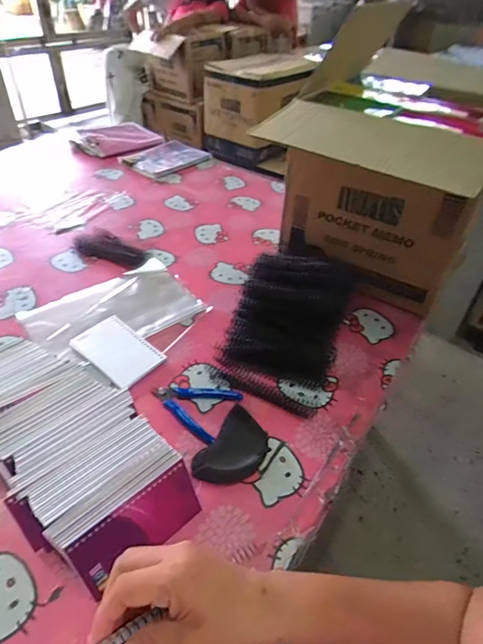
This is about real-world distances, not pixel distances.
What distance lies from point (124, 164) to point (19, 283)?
527 millimetres

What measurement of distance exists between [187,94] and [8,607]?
219.2 centimetres

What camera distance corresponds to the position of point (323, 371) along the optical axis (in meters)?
0.610

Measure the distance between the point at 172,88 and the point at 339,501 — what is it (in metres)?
2.043

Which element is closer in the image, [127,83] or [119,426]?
[119,426]

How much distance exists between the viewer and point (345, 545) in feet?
4.006

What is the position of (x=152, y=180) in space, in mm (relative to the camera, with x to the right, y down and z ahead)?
(-232, -369, 1084)

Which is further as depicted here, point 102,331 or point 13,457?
point 102,331

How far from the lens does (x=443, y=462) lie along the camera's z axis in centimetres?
145.5

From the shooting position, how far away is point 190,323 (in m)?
0.684

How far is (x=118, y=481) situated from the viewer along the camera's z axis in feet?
1.348

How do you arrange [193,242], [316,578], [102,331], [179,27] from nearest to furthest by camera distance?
[316,578] → [102,331] → [193,242] → [179,27]

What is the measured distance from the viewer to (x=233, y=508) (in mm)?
469

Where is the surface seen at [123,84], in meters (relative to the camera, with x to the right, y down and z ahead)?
(-0.617, -1.244, 2.175)

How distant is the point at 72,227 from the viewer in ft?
2.924

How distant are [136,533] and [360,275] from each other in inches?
20.99

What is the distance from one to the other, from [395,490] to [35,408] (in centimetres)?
125.6

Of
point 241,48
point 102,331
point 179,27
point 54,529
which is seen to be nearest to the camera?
point 54,529

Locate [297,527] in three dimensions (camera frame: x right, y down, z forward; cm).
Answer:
(6.2, 22.5, 45.6)

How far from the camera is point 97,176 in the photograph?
1.104 m

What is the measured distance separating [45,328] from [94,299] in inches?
3.70

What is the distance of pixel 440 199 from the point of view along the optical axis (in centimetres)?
59.2

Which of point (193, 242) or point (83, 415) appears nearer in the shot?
point (83, 415)
